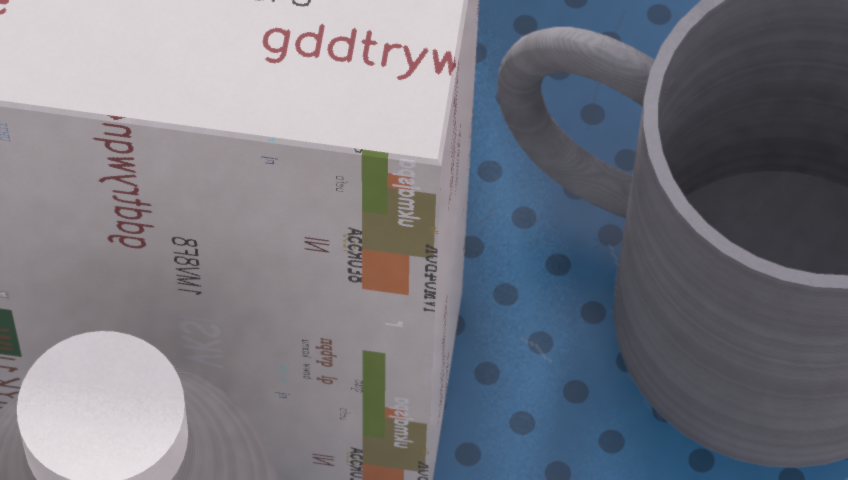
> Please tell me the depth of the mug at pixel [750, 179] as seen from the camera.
76.4 cm
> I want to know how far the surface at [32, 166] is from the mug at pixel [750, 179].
22.2 cm
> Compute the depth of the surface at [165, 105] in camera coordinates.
58.3 cm
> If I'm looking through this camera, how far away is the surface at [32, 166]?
60.2 cm
